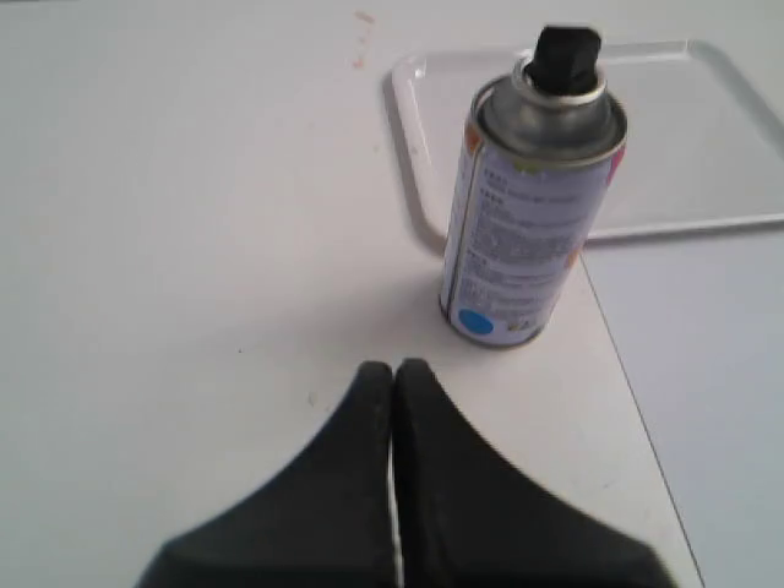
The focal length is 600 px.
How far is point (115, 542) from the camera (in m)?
0.252
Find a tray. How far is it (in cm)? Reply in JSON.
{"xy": [703, 162], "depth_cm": 39.9}
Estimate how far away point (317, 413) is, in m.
0.287
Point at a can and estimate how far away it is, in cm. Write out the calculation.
Pixel: (545, 125)
Endpoints: (458, 174), (602, 197)
Size in pixels = sqrt((602 - 458)**2 + (197 - 174)**2) = 146 px
Physical size ~ 5.5 cm
Depth = focal length * physical size / size in pixels = 600 * 5.5 / 146 = 22.6 cm
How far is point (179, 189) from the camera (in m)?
0.374
